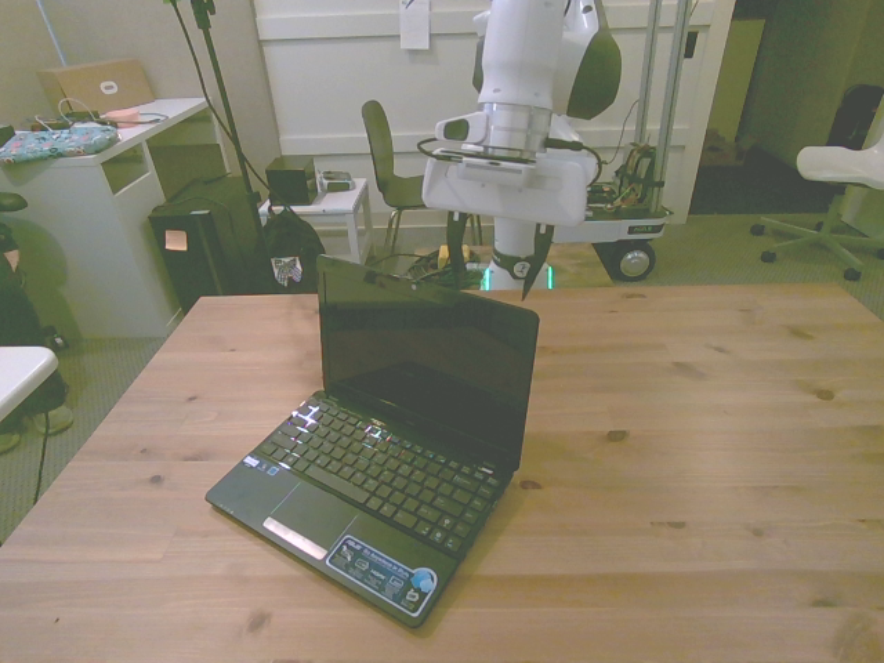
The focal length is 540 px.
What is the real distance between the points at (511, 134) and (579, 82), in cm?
13.2
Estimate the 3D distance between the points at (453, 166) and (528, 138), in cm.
9.8
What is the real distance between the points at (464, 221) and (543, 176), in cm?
10.9
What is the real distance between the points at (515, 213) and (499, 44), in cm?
17.7
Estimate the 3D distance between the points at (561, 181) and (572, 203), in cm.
2.8
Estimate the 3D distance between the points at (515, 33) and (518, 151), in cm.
11.6
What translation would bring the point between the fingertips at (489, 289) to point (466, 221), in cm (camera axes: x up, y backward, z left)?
8.2, 2.2, 3.1
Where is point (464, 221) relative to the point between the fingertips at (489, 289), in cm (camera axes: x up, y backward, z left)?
8.1, 2.5, 3.3
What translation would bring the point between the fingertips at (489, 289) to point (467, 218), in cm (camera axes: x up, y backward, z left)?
8.6, 1.9, 2.9
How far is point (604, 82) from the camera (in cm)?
64.0
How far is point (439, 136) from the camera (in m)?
0.62
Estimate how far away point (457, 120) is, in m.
0.61
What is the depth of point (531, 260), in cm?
65.0
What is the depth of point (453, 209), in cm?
66.6
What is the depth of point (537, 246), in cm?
64.3
